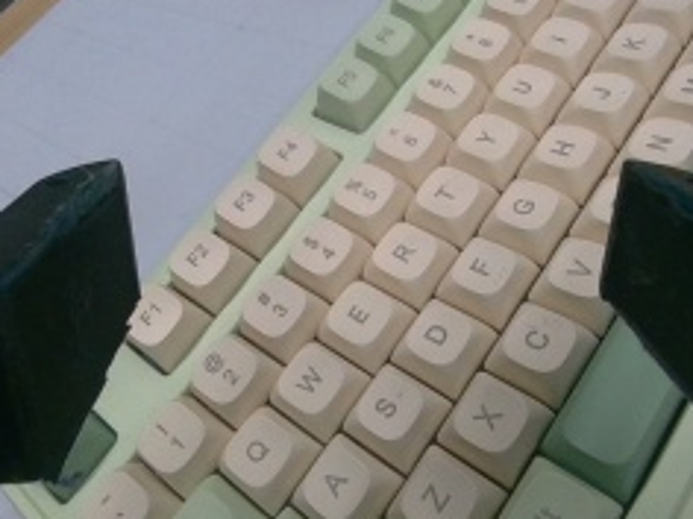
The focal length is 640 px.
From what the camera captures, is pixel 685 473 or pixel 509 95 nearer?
pixel 685 473

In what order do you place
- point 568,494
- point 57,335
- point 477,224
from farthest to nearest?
point 477,224 > point 568,494 > point 57,335

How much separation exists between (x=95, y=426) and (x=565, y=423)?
0.110m

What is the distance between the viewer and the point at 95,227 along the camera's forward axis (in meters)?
0.090

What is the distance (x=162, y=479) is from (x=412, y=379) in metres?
0.061

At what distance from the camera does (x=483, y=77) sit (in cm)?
17.6

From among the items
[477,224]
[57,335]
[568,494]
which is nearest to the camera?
[57,335]

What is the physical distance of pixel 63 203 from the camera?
86 mm

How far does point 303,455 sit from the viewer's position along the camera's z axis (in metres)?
0.139

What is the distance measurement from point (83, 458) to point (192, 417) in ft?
0.103

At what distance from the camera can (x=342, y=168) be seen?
177mm

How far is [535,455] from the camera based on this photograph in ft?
0.420

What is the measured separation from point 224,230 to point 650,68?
117mm

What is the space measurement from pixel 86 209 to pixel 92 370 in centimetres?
2.3

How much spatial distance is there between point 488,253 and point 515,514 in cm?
5.6

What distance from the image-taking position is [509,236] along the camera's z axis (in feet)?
0.486

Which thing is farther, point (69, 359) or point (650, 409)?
point (650, 409)

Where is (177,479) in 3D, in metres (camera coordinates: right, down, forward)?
(-0.038, 0.049, 0.142)

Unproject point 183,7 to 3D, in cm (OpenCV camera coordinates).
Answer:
(-8.2, -12.7, 31.5)

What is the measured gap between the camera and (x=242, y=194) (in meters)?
0.172

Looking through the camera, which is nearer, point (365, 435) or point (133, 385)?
point (365, 435)

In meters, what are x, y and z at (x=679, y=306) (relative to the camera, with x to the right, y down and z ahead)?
(0.046, 0.006, 0.088)

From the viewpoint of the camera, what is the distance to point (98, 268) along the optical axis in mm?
91
